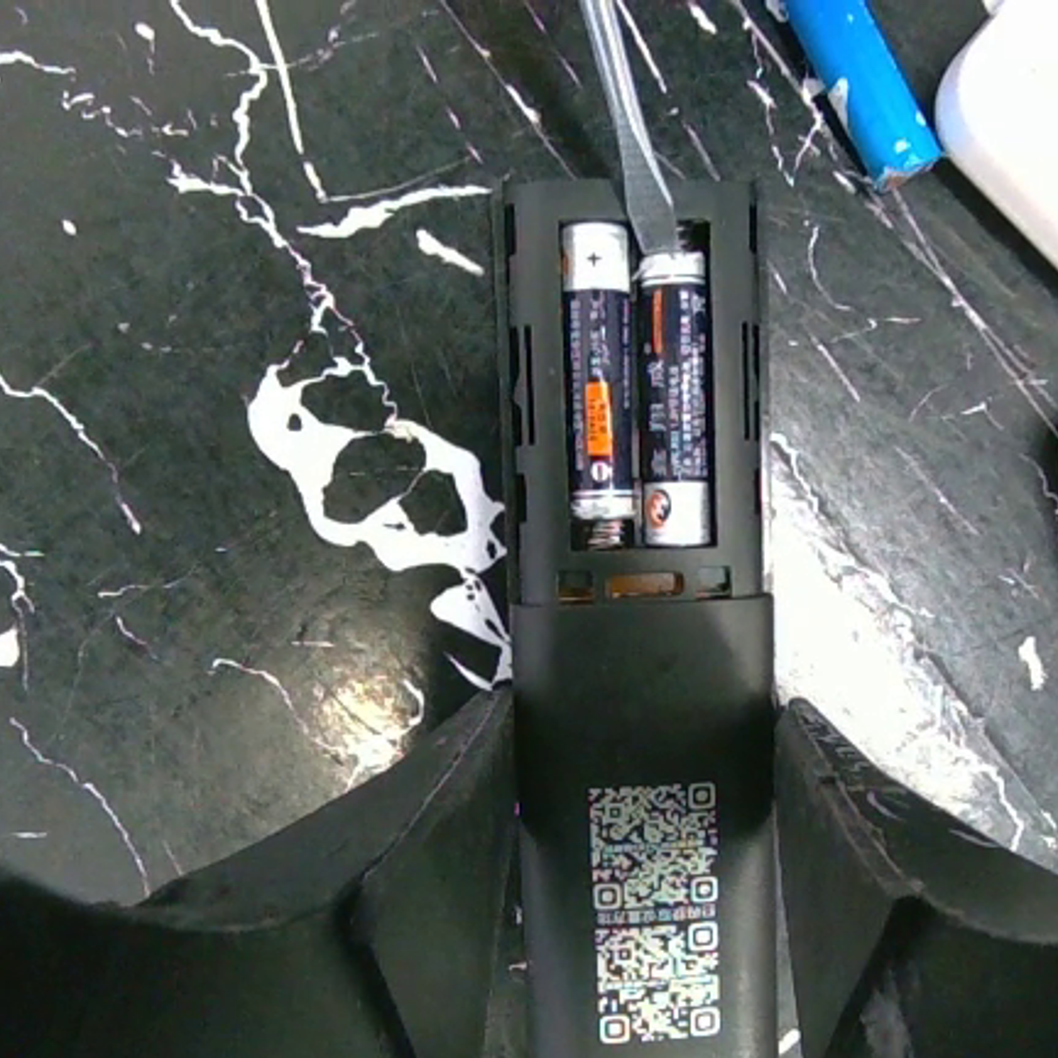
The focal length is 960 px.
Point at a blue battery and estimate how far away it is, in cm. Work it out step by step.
Pixel: (855, 67)
Opposite edges: (829, 100), (896, 65)
Size in pixels = sqrt((896 - 829)^2 + (100 - 65)^2) = 76 px
Real size ≈ 1.0 cm
Depth = focal length * real size / size in pixels = 960 * 1.0 / 76 = 12.6 cm
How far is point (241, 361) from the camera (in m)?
0.14
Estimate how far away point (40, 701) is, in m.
0.15
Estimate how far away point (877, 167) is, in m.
0.14
